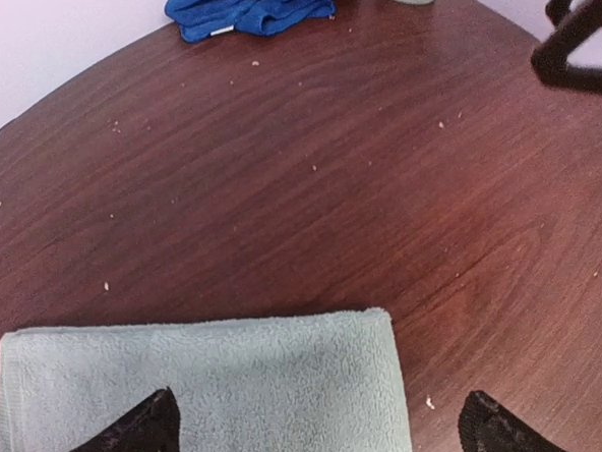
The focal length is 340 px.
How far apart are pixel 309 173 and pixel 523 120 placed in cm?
19.5

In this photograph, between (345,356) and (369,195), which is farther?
(369,195)

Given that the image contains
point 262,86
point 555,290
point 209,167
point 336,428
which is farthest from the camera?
point 262,86

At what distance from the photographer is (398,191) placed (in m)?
0.216

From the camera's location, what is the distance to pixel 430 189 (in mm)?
215

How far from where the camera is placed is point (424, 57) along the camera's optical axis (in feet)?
0.935

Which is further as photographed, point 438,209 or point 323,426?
point 438,209

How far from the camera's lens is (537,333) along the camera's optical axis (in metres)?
0.165

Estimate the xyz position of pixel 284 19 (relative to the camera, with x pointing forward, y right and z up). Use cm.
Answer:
(31.9, -2.0, 21.8)

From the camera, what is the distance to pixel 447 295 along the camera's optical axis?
7.15 inches

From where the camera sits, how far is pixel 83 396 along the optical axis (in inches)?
5.84

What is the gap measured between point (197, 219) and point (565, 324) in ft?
0.813

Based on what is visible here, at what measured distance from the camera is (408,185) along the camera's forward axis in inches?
8.57

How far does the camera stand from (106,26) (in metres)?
0.308

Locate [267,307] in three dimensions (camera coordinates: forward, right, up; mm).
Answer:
(186, -19, -45)

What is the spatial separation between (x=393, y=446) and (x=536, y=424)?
0.302ft

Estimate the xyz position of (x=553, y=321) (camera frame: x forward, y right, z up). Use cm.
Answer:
(16.7, 15.7, -5.8)

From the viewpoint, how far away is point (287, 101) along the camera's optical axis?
26.2 centimetres

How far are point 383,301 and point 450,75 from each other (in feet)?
0.720

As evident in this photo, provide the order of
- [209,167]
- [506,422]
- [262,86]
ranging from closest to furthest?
[506,422], [209,167], [262,86]

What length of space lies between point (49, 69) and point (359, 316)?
1.371 ft

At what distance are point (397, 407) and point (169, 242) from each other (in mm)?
164

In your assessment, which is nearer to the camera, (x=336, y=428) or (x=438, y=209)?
(x=336, y=428)
